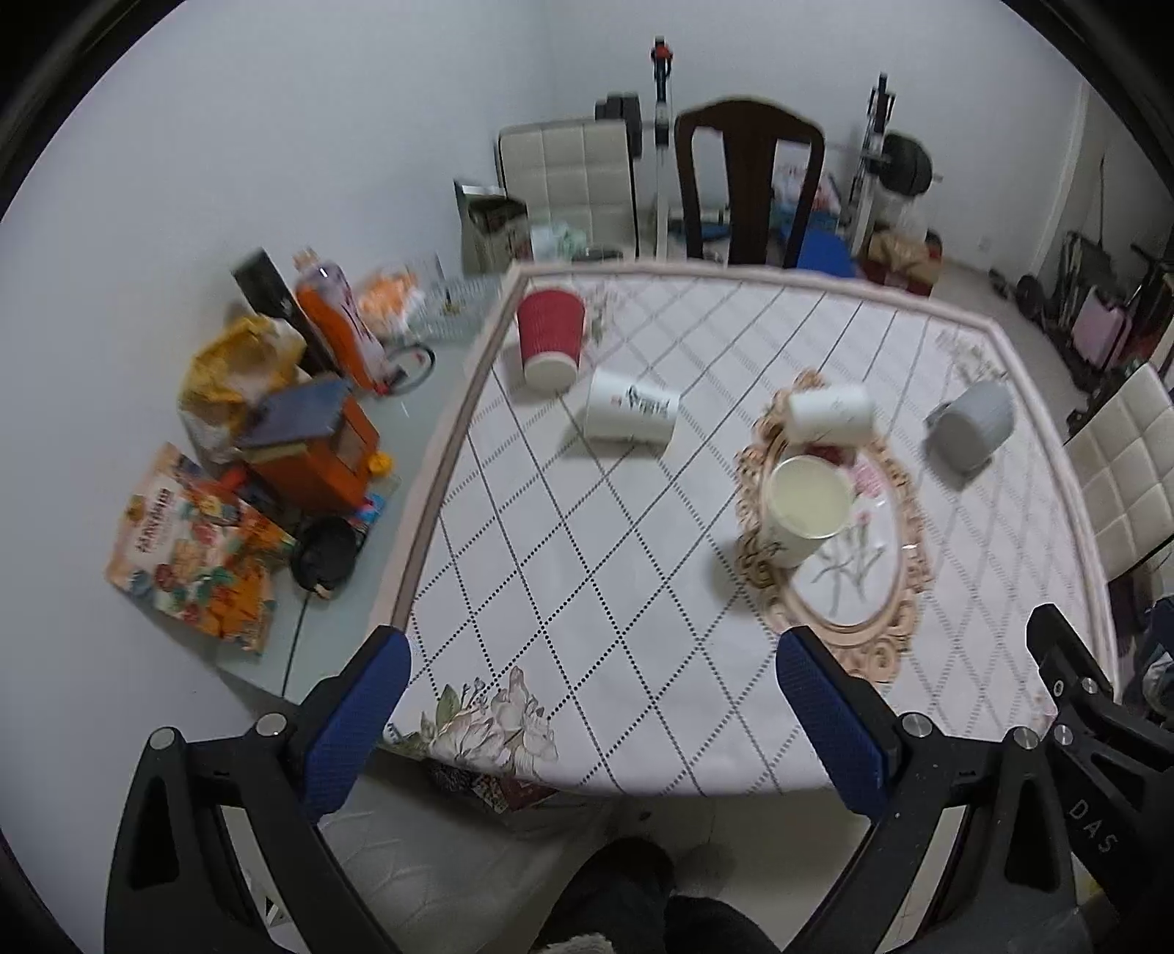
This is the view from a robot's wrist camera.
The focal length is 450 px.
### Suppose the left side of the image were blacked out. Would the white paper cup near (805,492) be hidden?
no

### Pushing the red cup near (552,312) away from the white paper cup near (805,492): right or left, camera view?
left

